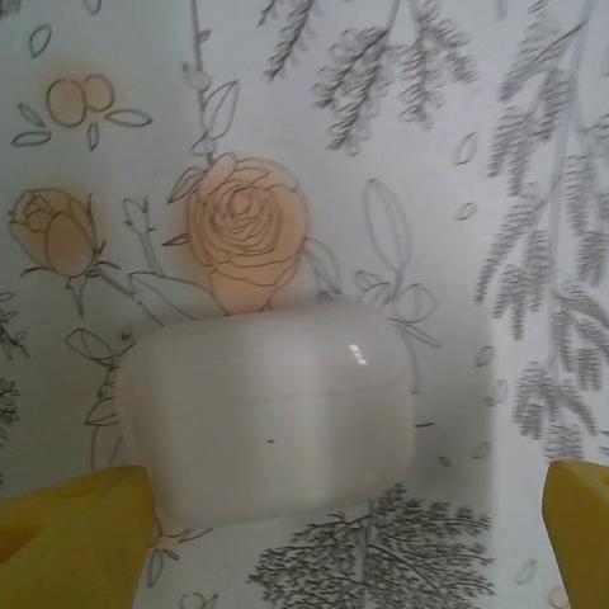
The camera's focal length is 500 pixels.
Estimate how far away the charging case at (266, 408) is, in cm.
10.1
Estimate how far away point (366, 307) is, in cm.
11.1
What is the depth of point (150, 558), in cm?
12.1
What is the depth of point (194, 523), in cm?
10.1
